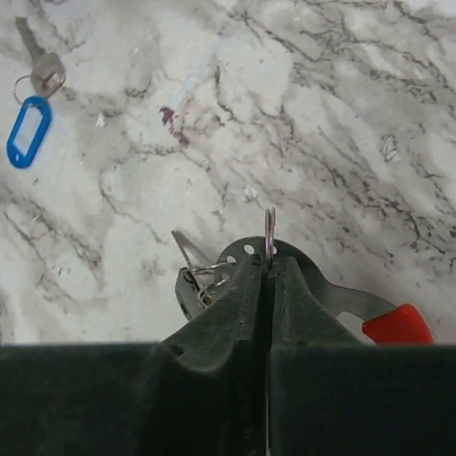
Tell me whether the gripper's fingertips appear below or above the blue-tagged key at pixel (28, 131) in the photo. In the photo, the gripper's fingertips are below the blue-tagged key at pixel (28, 131).
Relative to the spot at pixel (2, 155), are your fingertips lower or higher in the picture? The fingertips are lower in the picture.
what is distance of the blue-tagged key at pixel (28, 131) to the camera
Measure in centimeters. The range from the camera to the blue-tagged key at pixel (28, 131) is 26.4 centimeters.
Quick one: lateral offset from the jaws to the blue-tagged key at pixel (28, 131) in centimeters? For the fingers to line up with the blue-tagged key at pixel (28, 131), the hand should shift 15.2 centimeters left.
